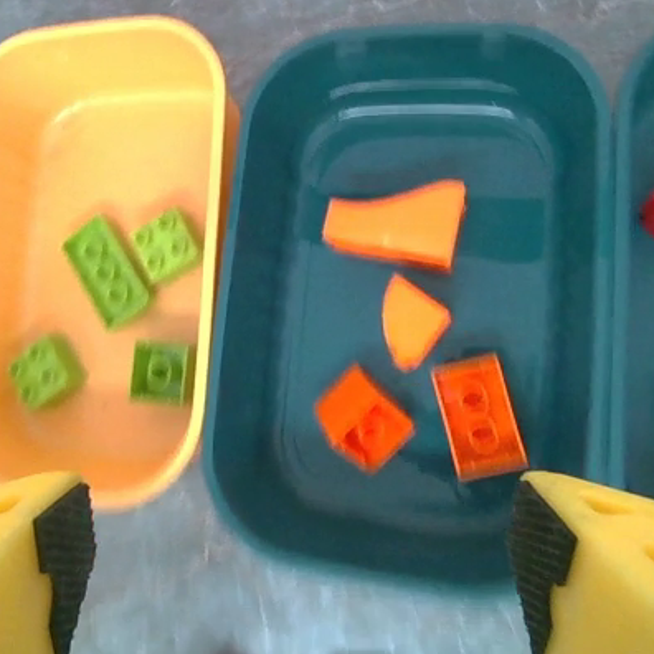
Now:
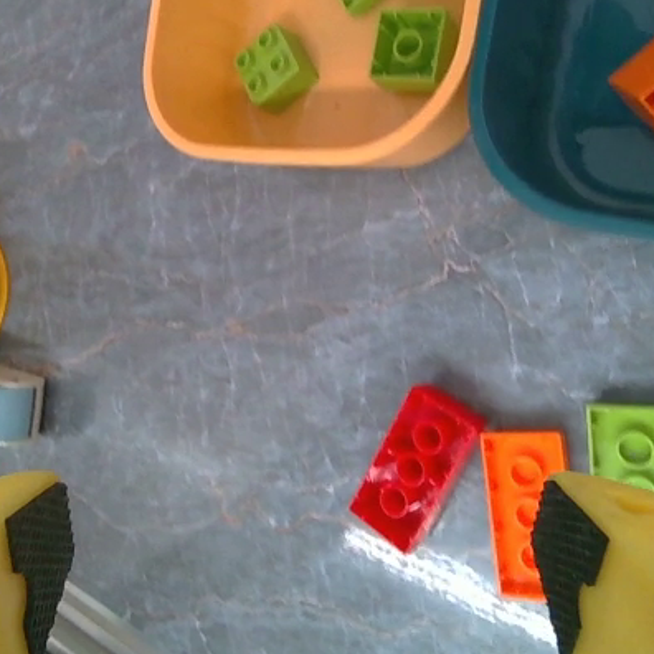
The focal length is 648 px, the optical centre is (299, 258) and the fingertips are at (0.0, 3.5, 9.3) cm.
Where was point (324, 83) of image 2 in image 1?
[93, 380]
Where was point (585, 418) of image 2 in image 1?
out of view
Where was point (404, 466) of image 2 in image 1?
out of view
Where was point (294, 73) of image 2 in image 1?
[64, 382]
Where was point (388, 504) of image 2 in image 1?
out of view
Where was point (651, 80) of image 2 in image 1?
[338, 429]
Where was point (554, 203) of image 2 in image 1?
[273, 547]
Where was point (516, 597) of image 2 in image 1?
out of view
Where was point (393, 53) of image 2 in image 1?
[148, 374]
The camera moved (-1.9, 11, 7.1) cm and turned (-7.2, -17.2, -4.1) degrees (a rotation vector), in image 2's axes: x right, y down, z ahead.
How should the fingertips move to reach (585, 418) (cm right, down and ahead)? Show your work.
Match in image 1: out of view, so can't triangulate
Depth ~ 25.7 cm
Right of the camera ~ 11.5 cm
Down from the camera ~ 6.4 cm
Offset = (right, down, depth) - fingertips = (11.5, 6.4, 25.7) - (0.0, 3.5, 9.3) = (11.5, 2.9, 16.4) cm
Would the fingertips close on that exact spot? no
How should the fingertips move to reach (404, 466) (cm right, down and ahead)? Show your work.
Match in image 1: out of view, so can't triangulate
Depth ~ 27.4 cm
Right of the camera = (x - centre x) * depth / focal length = (404 - 299) * 27.4 / 648 = 4.4 cm
Down from the camera = (y - centre y) * depth / focal length = (466 - 258) * 27.4 / 648 = 8.8 cm
Offset = (right, down, depth) - fingertips = (4.4, 8.8, 27.4) - (0.0, 3.5, 9.3) = (4.4, 5.3, 18.1) cm
Would the fingertips close on that exact spot? no
